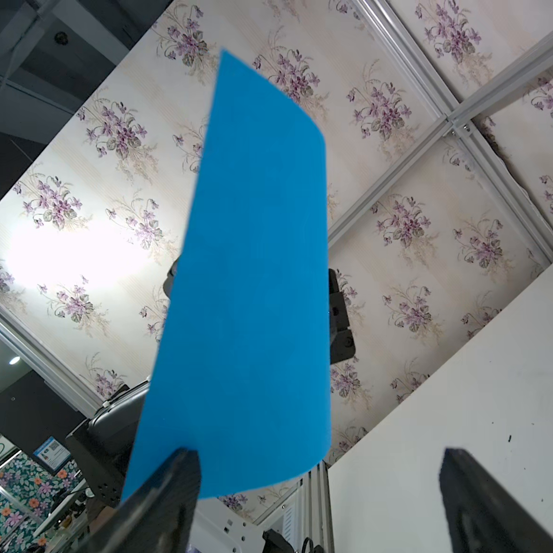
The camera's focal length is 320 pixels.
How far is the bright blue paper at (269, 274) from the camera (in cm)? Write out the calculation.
Real span ≈ 13.7 cm
Opposite edges: (220, 495), (306, 115)
Span in pixels = √((306 - 220)² + (495 - 115)²) = 390 px
Depth = focal length · real span / span in pixels = 320 · 13.7 / 390 = 11.2 cm
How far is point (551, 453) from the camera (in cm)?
43.8
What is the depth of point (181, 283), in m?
0.10
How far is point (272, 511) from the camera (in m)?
0.82
